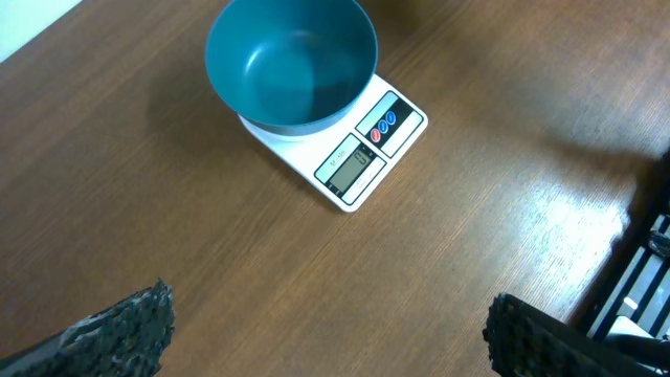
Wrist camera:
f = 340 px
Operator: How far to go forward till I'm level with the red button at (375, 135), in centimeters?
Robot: about 31 cm
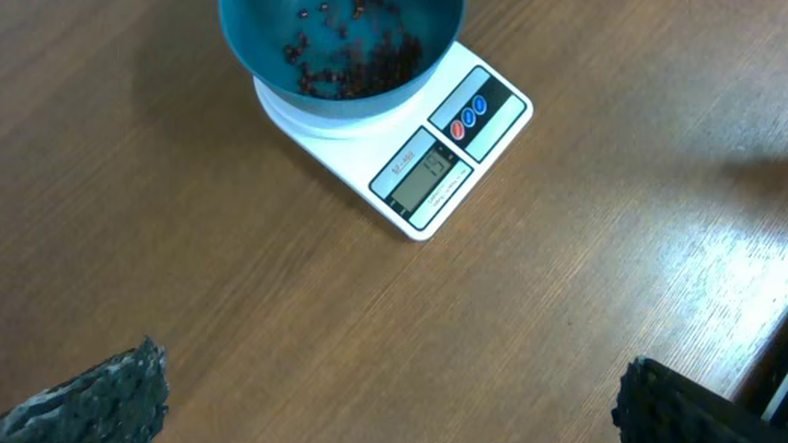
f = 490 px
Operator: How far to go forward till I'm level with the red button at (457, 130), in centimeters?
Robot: about 31 cm
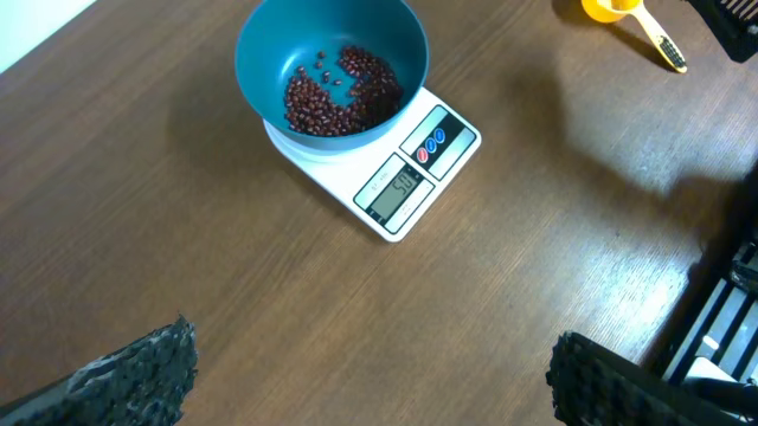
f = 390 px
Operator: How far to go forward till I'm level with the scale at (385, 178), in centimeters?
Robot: about 30 cm
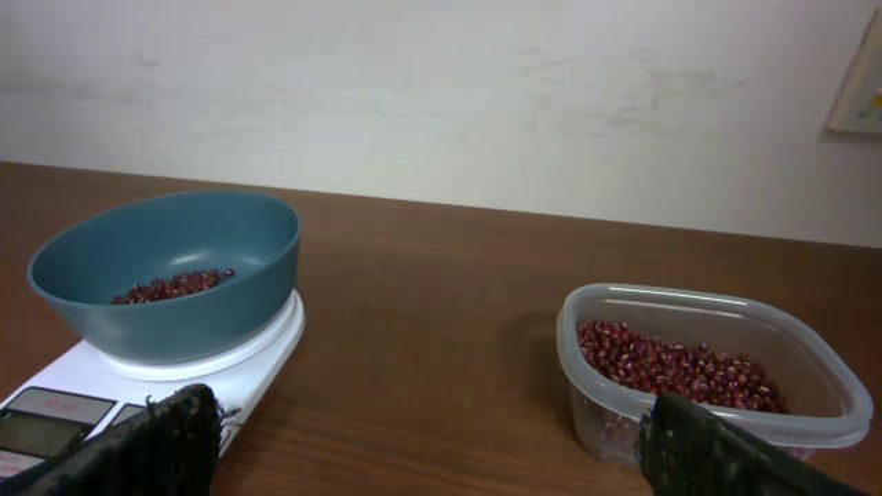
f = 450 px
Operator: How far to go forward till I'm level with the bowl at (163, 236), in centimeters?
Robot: about 27 cm
